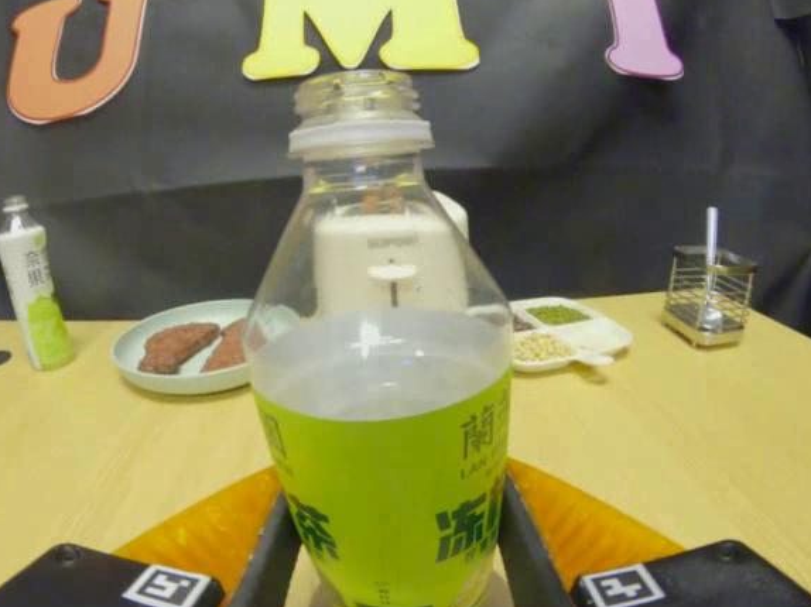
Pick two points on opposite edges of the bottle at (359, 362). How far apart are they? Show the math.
Actual size ≈ 5.3 cm
Edge pixels: (249, 362), (510, 362)
Apparent size = 510 - 249 = 261 px
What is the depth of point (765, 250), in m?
0.654
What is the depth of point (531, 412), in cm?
32.1
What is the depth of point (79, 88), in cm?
48.2
